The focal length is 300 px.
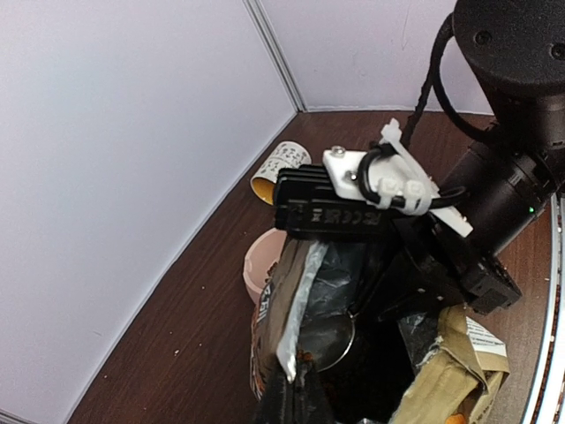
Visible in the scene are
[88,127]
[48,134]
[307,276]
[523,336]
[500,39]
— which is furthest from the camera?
[88,127]

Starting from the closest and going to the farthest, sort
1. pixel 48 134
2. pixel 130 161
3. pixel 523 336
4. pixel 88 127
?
pixel 523 336 < pixel 48 134 < pixel 88 127 < pixel 130 161

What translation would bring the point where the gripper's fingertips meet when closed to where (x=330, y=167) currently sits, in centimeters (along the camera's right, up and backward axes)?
(1.7, 7.7, -3.7)

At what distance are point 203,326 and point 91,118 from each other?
1.516 feet

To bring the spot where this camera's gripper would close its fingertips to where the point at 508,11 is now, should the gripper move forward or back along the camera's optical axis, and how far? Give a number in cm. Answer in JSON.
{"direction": "back", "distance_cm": 2.7}

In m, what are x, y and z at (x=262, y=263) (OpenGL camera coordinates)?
(-0.048, -0.073, -0.513)

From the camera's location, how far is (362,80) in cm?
76.3

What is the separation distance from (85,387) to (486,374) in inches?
29.32

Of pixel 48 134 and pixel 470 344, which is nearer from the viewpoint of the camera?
pixel 470 344

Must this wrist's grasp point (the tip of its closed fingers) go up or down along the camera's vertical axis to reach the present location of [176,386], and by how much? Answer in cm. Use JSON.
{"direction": "down", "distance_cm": 22.9}

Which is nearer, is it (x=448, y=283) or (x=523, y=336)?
(x=448, y=283)

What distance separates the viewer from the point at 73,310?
0.493 m

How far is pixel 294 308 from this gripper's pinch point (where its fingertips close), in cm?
2.4

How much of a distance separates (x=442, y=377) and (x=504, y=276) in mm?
67

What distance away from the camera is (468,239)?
133 mm

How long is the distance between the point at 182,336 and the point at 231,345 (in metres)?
0.117

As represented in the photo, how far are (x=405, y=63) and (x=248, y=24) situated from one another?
1.500ft

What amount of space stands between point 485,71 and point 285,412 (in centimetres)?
11.8

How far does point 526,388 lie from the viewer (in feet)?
0.780

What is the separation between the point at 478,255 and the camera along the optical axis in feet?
0.413

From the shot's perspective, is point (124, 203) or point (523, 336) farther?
point (124, 203)

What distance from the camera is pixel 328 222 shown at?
0.414 ft

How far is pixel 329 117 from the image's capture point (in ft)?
2.682

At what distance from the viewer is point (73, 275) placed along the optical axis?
492 mm

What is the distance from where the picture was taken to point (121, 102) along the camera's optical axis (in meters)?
0.520

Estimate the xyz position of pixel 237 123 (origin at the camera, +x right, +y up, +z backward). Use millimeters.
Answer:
(-144, 269, -772)

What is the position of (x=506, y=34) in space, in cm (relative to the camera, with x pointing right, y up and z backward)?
(7.3, 6.3, -6.8)
